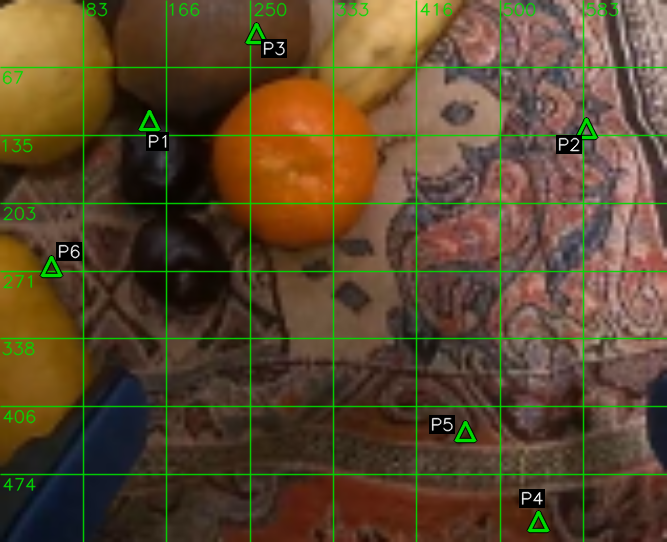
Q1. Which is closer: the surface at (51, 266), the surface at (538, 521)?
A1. The surface at (538, 521)

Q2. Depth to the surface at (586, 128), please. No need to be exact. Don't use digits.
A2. Nineteen centimetres

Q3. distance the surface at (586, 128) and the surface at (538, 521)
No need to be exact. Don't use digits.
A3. Thirteen centimetres

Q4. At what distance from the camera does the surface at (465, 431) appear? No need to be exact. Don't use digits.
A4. Sixteen centimetres

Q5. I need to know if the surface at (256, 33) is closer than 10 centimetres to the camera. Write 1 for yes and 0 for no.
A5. 0

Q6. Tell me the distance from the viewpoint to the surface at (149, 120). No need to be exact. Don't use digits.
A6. Eighteen centimetres

